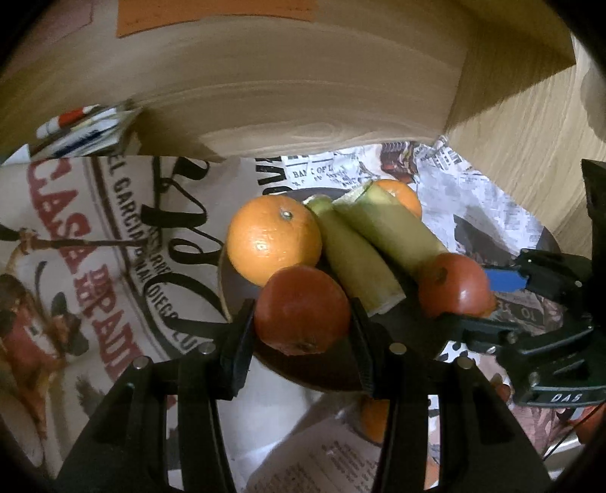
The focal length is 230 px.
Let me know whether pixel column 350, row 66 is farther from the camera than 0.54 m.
No
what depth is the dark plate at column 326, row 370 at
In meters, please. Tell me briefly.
Its depth is about 0.125 m.
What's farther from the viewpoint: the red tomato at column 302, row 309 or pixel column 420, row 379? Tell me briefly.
That's the red tomato at column 302, row 309.
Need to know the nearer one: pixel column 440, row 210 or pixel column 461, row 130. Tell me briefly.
Pixel column 440, row 210 is closer to the camera.
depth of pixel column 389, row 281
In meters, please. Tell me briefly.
Pixel column 389, row 281 sits about 0.142 m away.
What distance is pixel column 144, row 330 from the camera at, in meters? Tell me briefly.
About 0.133 m from the camera.
